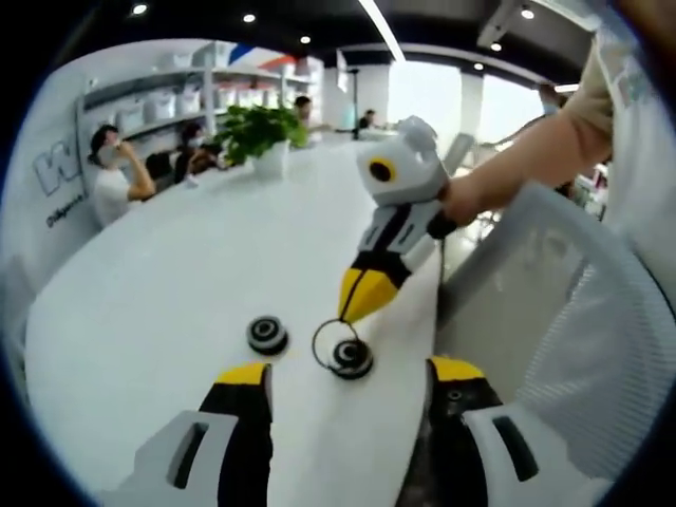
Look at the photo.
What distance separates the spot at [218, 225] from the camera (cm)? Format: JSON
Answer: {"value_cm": 45.7}
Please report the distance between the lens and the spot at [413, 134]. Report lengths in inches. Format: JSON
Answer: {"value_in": 6.7}
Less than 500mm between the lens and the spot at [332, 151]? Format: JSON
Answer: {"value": false}
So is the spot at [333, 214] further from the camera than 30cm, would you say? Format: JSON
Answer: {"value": true}
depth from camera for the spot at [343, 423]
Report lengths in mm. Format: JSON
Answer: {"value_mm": 155}
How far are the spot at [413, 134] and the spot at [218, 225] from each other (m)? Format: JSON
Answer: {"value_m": 0.455}
